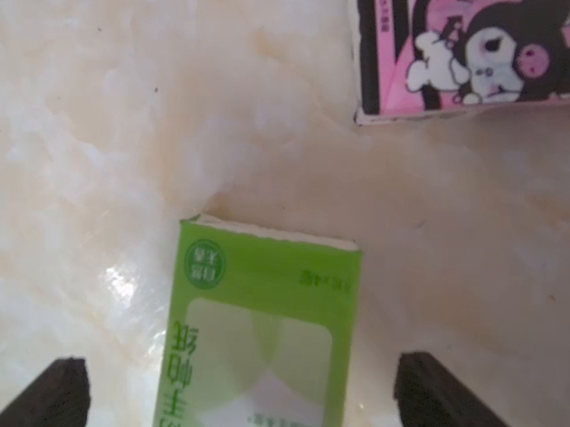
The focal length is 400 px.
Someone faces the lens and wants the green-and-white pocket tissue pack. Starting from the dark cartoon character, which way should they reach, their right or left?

right

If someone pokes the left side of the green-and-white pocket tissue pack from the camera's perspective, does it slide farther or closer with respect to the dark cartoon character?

closer

